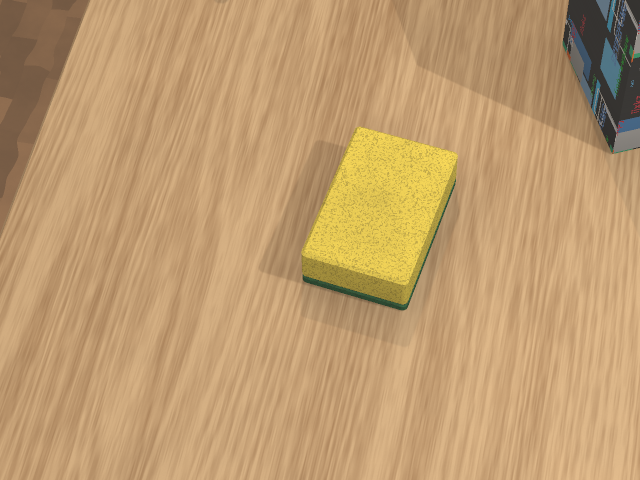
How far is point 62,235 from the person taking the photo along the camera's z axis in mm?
1050

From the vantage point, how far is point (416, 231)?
1008 millimetres

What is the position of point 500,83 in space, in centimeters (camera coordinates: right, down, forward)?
(11.9, -10.3, 111.1)

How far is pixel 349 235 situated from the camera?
3.305 ft

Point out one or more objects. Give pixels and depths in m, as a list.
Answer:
- sponge [379,218]: 1.014 m

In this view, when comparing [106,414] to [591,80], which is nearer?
[106,414]

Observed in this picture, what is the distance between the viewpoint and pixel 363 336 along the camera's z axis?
3.296 feet

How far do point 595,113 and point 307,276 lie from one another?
225mm

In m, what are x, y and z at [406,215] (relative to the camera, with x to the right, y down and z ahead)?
(0.052, -0.015, 1.015)

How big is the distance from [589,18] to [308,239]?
0.755 ft

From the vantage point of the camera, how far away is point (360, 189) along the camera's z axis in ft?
3.367

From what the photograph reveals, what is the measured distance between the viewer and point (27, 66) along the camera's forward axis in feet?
6.745

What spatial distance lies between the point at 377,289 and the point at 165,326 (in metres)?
0.129

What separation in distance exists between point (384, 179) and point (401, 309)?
0.267 ft

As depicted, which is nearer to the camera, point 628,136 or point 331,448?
point 331,448

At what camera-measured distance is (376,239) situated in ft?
3.299

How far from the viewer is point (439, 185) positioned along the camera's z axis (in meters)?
1.027
